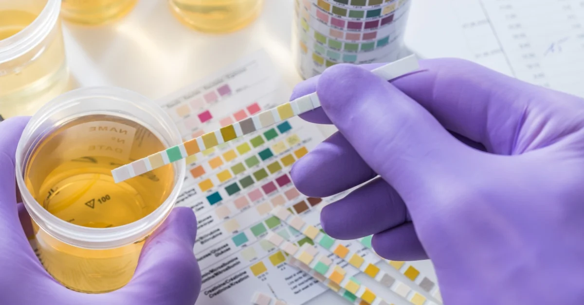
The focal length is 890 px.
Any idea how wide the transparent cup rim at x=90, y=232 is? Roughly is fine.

approximately 6 centimetres

